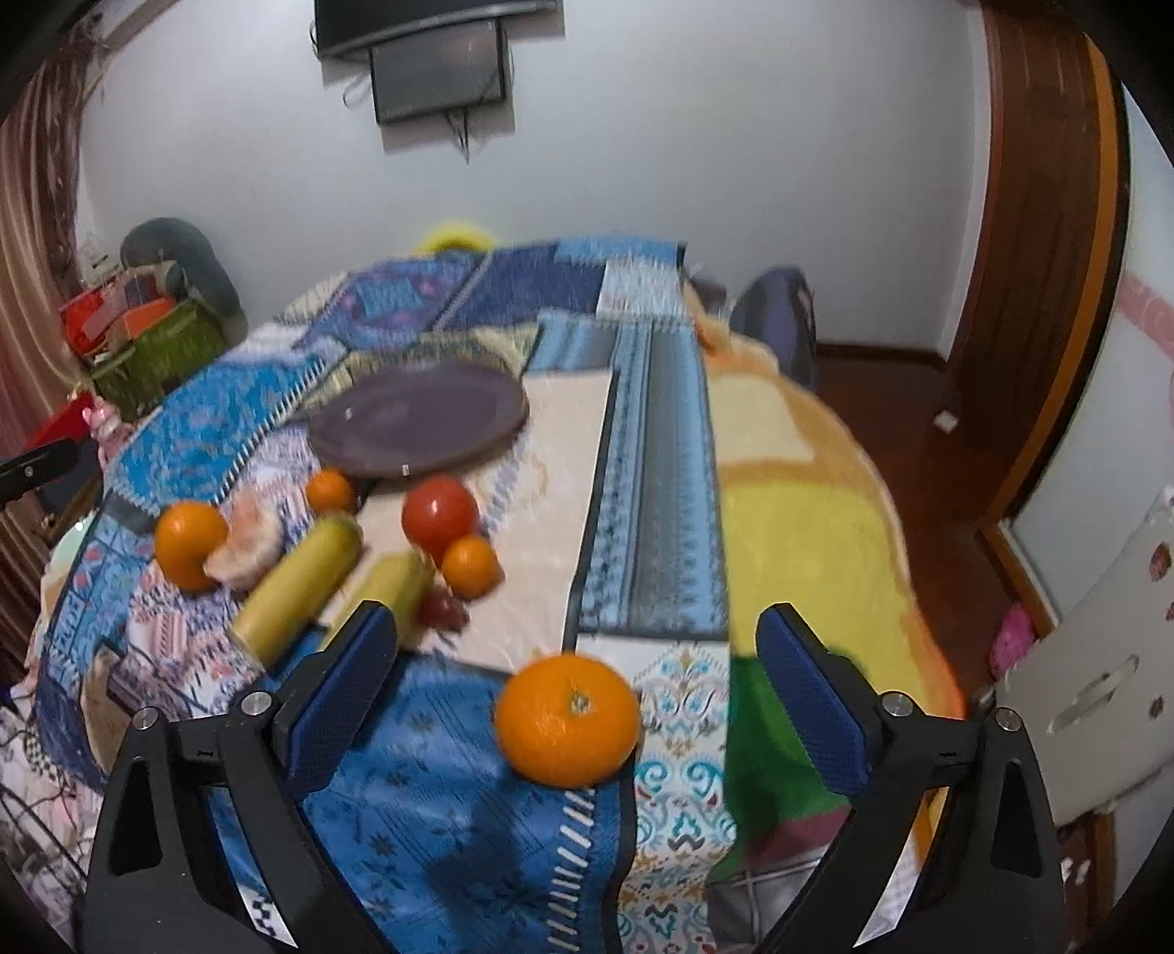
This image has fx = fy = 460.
Given the small orange at (569,713), is the plate at (409,419) down or up from it in the picture?
up

Does the plate at (409,419) lie farther from the camera than the small orange at (569,713), or closer to it?
farther

is the tomato at (438,514) too wide for a gripper opening of 0.02 meters? (yes/no)
yes

